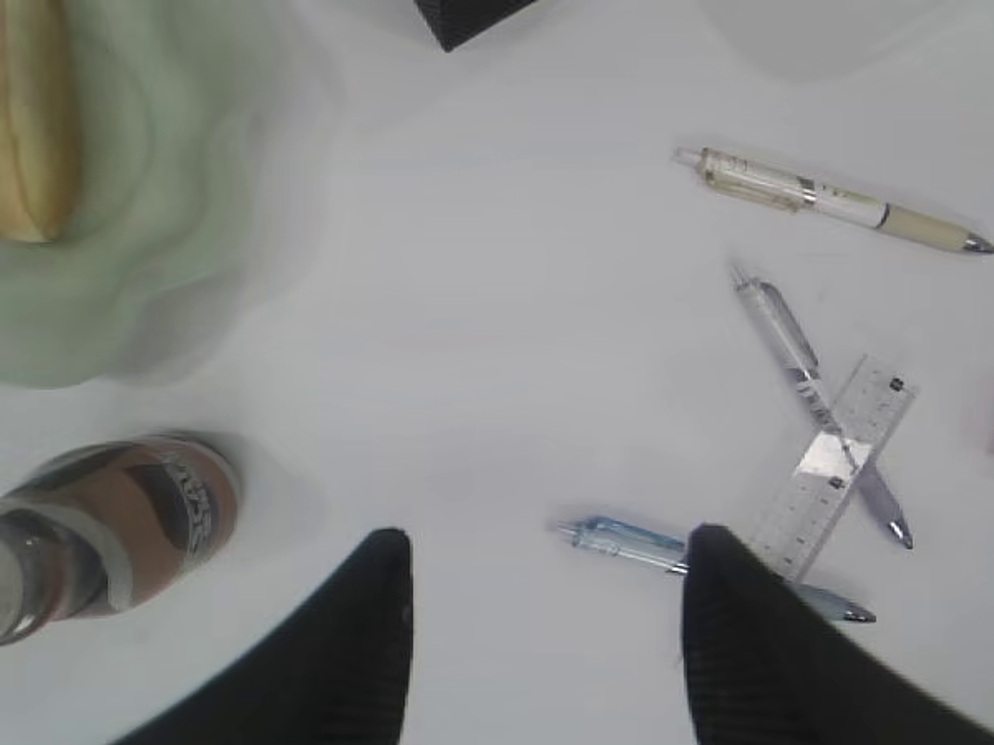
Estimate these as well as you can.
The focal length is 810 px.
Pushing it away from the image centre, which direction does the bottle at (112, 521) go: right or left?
left
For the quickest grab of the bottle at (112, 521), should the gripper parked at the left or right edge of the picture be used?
left
